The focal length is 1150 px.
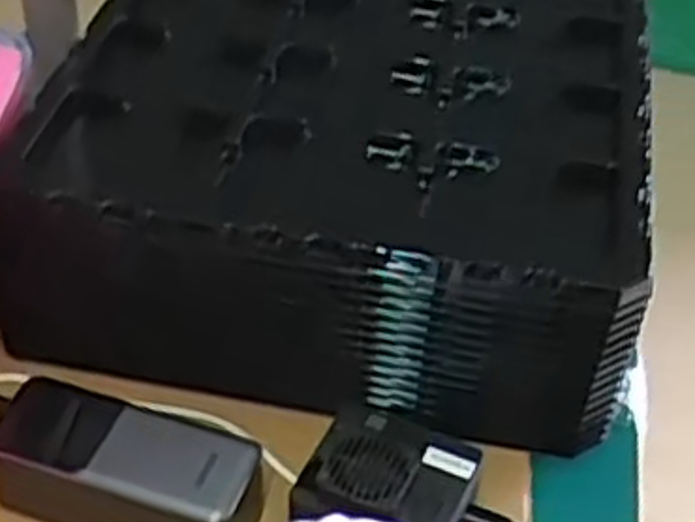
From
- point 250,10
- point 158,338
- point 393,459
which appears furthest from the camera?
point 250,10

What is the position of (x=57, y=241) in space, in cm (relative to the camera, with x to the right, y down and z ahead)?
(-15.1, -1.0, 59.1)

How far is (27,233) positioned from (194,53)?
0.170 metres

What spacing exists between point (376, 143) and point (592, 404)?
0.185m

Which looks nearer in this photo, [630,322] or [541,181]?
[630,322]

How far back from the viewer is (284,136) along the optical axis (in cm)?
64.2

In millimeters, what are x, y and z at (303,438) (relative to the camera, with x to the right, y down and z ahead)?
(-25, 100, 642)

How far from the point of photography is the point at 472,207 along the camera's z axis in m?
0.660

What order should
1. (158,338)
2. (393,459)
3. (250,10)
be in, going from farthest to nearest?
(250,10), (158,338), (393,459)

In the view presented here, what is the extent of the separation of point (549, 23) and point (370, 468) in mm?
355

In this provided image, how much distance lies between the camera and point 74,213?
576mm

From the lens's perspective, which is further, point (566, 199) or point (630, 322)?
point (566, 199)

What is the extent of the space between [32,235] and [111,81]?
120mm

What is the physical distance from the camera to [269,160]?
64.1 cm

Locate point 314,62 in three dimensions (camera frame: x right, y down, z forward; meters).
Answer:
(-0.020, -0.121, 0.706)

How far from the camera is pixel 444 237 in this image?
0.677 m

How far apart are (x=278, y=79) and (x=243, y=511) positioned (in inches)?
10.74

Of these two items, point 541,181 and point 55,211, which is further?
point 541,181

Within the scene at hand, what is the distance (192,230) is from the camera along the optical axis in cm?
56.4

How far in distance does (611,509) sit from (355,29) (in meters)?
0.319

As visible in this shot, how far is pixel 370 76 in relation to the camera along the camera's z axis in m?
0.703

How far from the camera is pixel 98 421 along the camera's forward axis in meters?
0.558

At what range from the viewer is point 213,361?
624mm
